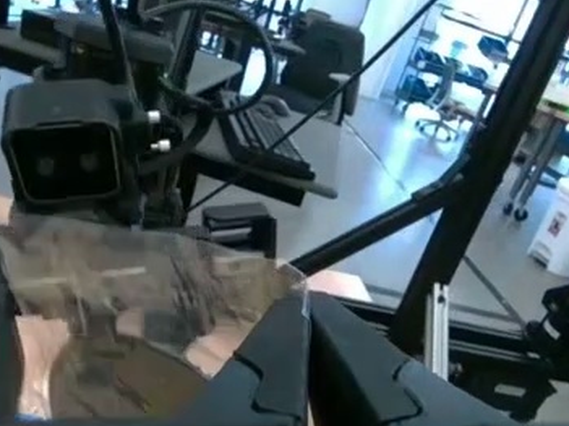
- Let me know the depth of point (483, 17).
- 187.9 inches
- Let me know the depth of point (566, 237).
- 132.3 inches
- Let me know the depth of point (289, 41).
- 139.3 inches
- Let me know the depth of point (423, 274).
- 25.0 inches
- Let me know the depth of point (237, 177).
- 35.9 inches
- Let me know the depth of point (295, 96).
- 139.6 inches
